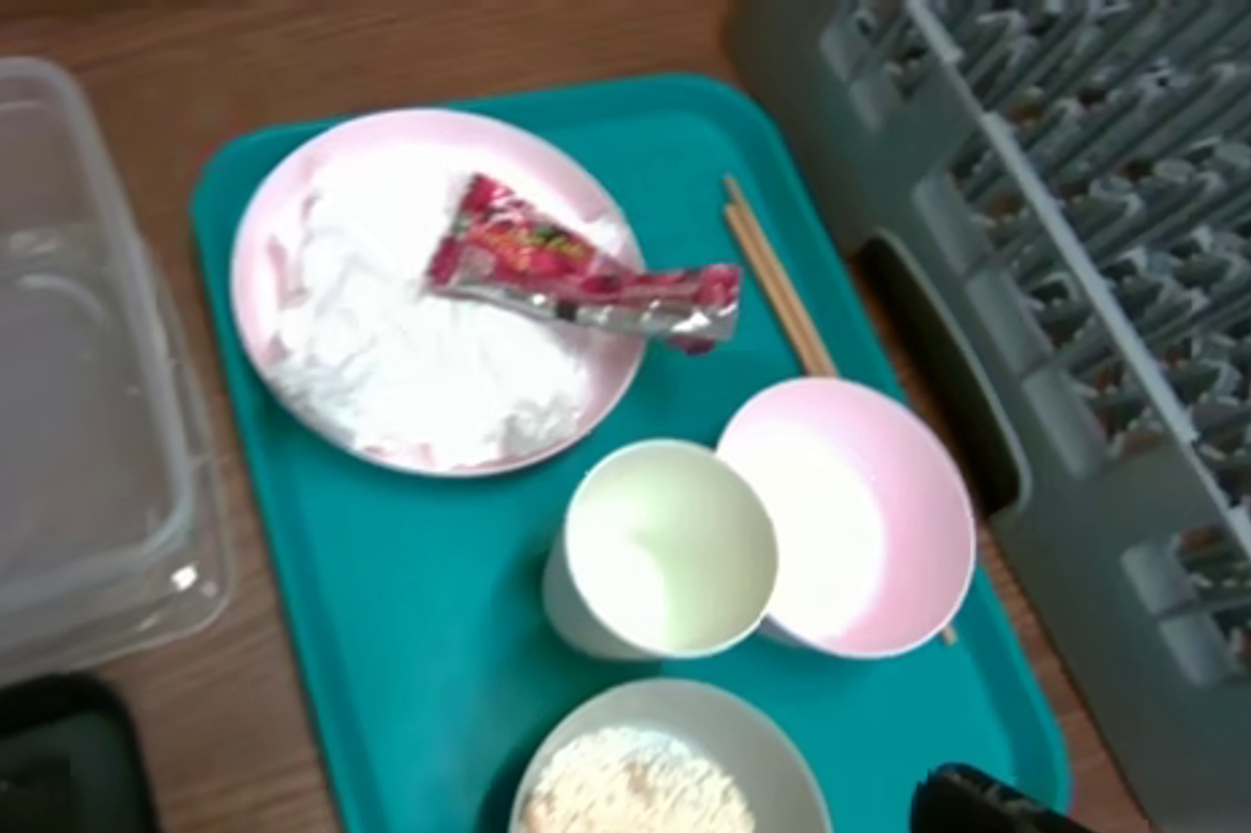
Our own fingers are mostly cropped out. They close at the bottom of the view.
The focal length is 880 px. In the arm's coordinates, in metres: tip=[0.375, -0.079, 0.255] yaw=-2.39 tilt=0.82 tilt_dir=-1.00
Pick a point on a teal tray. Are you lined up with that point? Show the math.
Teal tray: at (381, 715)
Going straight down, the gripper lands at: (371, 804)
Error right in the image ≈ 0.002 m
Error up in the image ≈ 0.034 m
Image right, in the arm's axes = (cos(yaw), sin(yaw)) = (cos(-2.39), sin(-2.39)) = (-0.731, -0.683)
Image up, in the arm's axes = (-sin(yaw), cos(yaw)) = (0.683, -0.731)
Move = error right × image right + error up × image up = 0.002 × (-0.731, -0.683) + 0.034 × (0.683, -0.731) = (0.022, -0.026) m
New position = tip + move = (0.375, -0.079) + (0.022, -0.026) = (0.397, -0.105) m
Length of the move = √(0.022² + (-0.026)²) = 0.034 m
Lined up (within 0.02 m)? 0.034 ≥ 0.02, so no
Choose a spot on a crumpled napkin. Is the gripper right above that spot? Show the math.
Crumpled napkin: at (408, 365)
Going straight down, the gripper lands at: (371, 804)
Error right in the image ≈ 0.004 m
Error up in the image ≈ 0.178 m
Image right, in the arm's axes = (cos(yaw), sin(yaw)) = (cos(-2.39), sin(-2.39)) = (-0.731, -0.683)
Image up, in the arm's axes = (-sin(yaw), cos(yaw)) = (0.683, -0.731)
Move = error right × image right + error up × image up = 0.004 × (-0.731, -0.683) + 0.178 × (0.683, -0.731) = (0.119, -0.133) m
New position = tip + move = (0.375, -0.079) + (0.119, -0.133) = (0.494, -0.212) m
Length of the move = √(0.119² + (-0.133)²) = 0.178 m
Lined up (within 0.02 m)? 0.178 ≥ 0.02, so no
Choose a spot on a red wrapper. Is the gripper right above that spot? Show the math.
Red wrapper: at (567, 257)
Going straight down, the gripper lands at: (371, 804)
Error right in the image ≈ 0.070 m
Error up in the image ≈ 0.230 m
Image right, in the arm's axes = (cos(yaw), sin(yaw)) = (cos(-2.39), sin(-2.39)) = (-0.731, -0.683)
Image up, in the arm's axes = (-sin(yaw), cos(yaw)) = (0.683, -0.731)
Move = error right × image right + error up × image up = 0.070 × (-0.731, -0.683) + 0.230 × (0.683, -0.731) = (0.106, -0.216) m
New position = tip + move = (0.375, -0.079) + (0.106, -0.216) = (0.481, -0.295) m
Length of the move = √(0.106² + (-0.216)²) = 0.241 m
Lined up (within 0.02 m)? 0.241 ≥ 0.02, so no
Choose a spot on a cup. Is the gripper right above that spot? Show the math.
Cup: at (659, 551)
Going straight down, the gripper lands at: (371, 804)
Error right in the image ≈ 0.109 m
Error up in the image ≈ 0.099 m
Image right, in the arm's axes = (cos(yaw), sin(yaw)) = (cos(-2.39), sin(-2.39)) = (-0.731, -0.683)
Image up, in the arm's axes = (-sin(yaw), cos(yaw)) = (0.683, -0.731)
Move = error right × image right + error up × image up = 0.109 × (-0.731, -0.683) + 0.099 × (0.683, -0.731) = (-0.012, -0.147) m
New position = tip + move = (0.375, -0.079) + (-0.012, -0.147) = (0.363, -0.226) m
Length of the move = √((-0.012)² + (-0.147)²) = 0.147 m
Lined up (within 0.02 m)? 0.147 ≥ 0.02, so no
